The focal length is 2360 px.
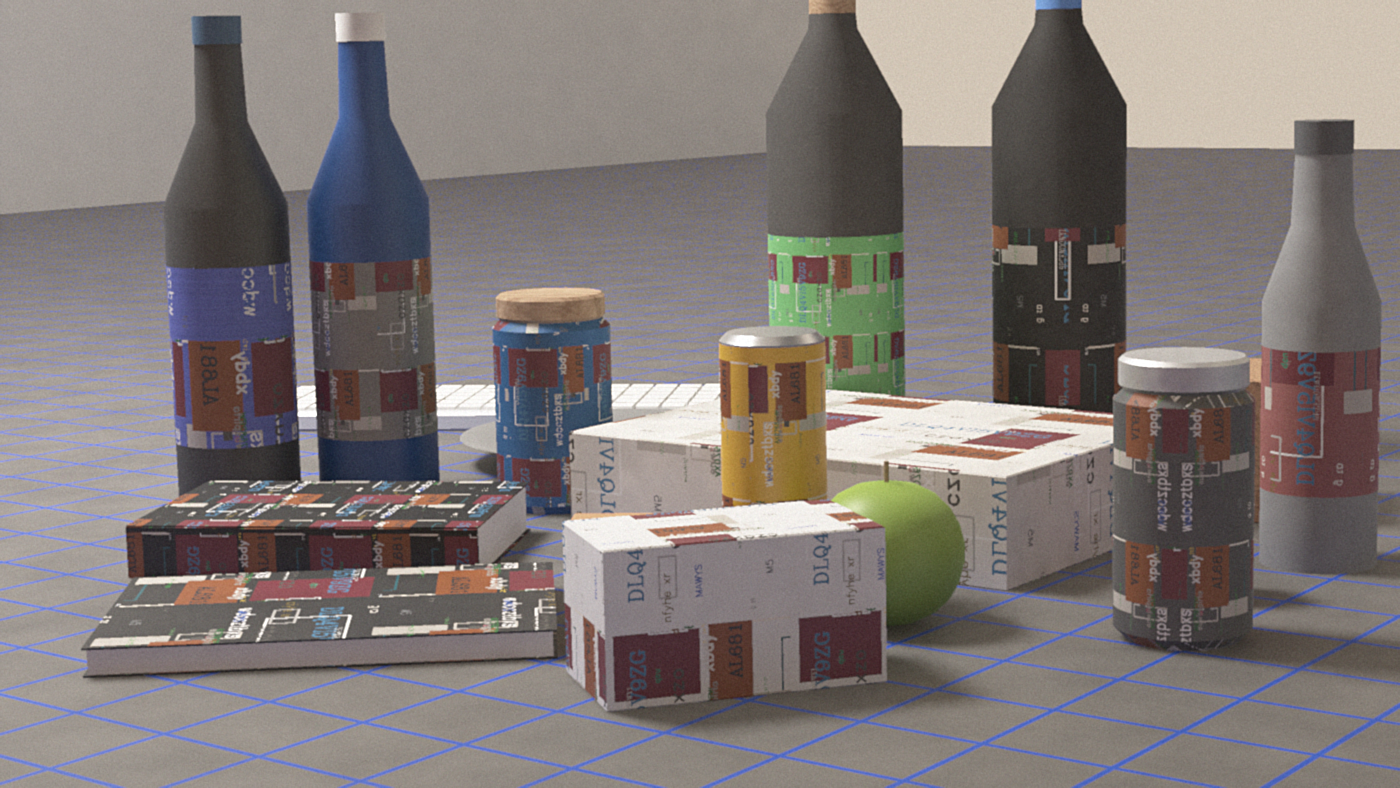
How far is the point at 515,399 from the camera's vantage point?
140.8cm

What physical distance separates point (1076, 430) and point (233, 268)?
512mm

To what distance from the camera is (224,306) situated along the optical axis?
4.686 ft

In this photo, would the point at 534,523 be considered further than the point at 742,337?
Yes

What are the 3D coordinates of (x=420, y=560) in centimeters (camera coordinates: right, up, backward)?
(-14.7, -8.8, -124.6)

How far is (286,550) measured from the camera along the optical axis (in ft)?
4.12

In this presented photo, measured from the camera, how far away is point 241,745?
95.5cm

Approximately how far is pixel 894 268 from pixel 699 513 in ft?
1.61

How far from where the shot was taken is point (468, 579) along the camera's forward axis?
1.19m

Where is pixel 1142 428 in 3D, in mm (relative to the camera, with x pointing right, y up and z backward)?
(198, -15, -1057)

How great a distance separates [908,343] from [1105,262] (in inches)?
26.31

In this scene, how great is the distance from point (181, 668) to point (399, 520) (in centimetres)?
21.5

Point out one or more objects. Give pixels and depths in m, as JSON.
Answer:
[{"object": "bottle", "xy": [838, 204], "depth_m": 1.485}, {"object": "jar", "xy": [1183, 498], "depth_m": 1.052}]

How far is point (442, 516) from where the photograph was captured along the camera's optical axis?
1.27 meters

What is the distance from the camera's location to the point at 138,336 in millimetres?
2391

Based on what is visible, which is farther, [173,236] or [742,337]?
[173,236]

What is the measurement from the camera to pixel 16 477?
1.59 m

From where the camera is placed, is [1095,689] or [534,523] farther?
[534,523]
